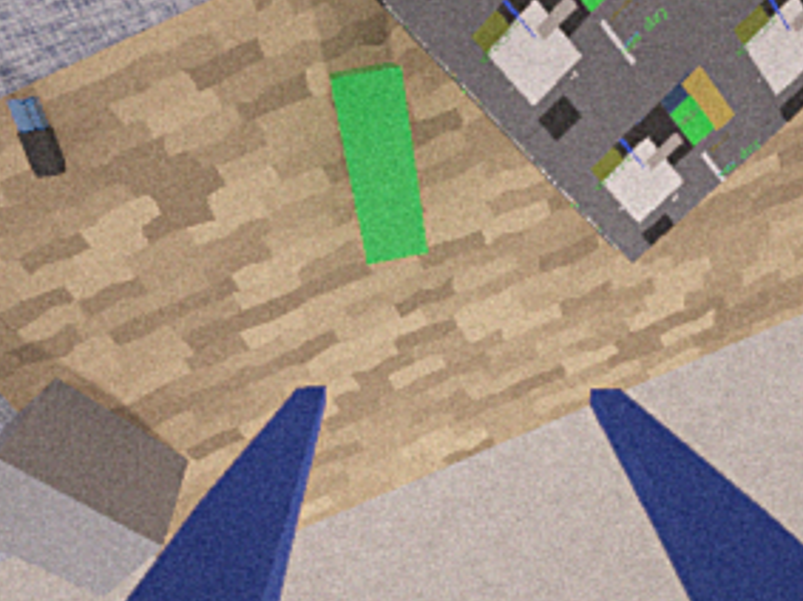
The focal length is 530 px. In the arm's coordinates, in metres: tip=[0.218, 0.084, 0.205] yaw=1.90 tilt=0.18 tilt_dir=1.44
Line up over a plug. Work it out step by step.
Plug: at (38, 137)
Going straight down, the gripper lands at: (378, 188)
Offset right in the picture ≈ -0.163 m
Offset up in the picture ≈ 0.026 m
Picture right, in the arm's axes = (cos(yaw), sin(yaw)) = (cos(1.90), sin(1.90)) = (-0.323, 0.946)
Picture up, in the arm's axes = (-sin(yaw), cos(yaw)) = (-0.946, -0.323)
Move = offset right × picture right + offset up × picture up = -0.163 × (-0.323, 0.946) + 0.026 × (-0.946, -0.323) = (0.028, -0.163) m
New position = tip + move = (0.218, 0.084) + (0.028, -0.163) = (0.246, -0.079) m
Length of the move = √(0.028² + (-0.163)²) = 0.165 m
Lined up to begin with (within 0.02 m)? 0.165 ≥ 0.02, so no
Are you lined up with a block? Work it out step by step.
Block: at (381, 160)
Going straight down, the gripper lands at: (378, 188)
Offset right in the picture ≈ 0.002 m
Offset up in the picture ≈ 0.015 m
Picture right, in the arm's axes = (cos(yaw), sin(yaw)) = (cos(1.90), sin(1.90)) = (-0.323, 0.946)
Picture up, in the arm's axes = (-sin(yaw), cos(yaw)) = (-0.946, -0.323)
Move = offset right × picture right + offset up × picture up = 0.002 × (-0.323, 0.946) + 0.015 × (-0.946, -0.323) = (-0.015, -0.003) m
New position = tip + move = (0.218, 0.084) + (-0.015, -0.003) = (0.203, 0.081) m
Length of the move = √((-0.015)² + (-0.003)²) = 0.015 m
Lined up (within 0.02 m)? 0.015 < 0.02, so yes
